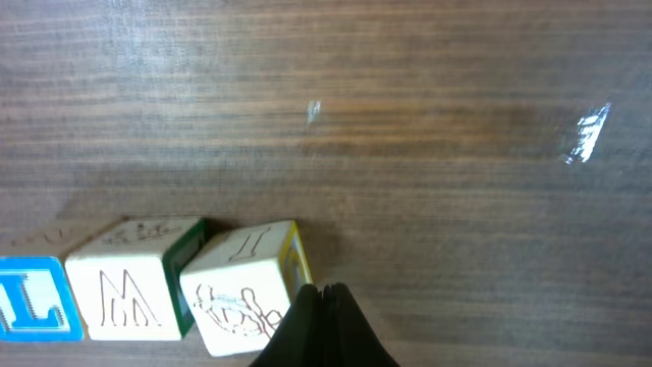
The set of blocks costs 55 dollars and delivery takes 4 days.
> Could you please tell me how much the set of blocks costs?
55 dollars
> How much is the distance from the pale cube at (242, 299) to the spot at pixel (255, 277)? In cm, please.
Around 0.8 cm, point to point.
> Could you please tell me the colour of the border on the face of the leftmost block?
The border is blue.
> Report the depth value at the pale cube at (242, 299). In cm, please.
Close to 9.5 cm.
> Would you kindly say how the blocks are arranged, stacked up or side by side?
Side by side
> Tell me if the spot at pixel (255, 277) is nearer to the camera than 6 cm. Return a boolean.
false
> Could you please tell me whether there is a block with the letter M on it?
Yes, one of the blocks shows the letter M.
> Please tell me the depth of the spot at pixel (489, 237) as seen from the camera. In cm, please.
Approximately 11.3 cm.
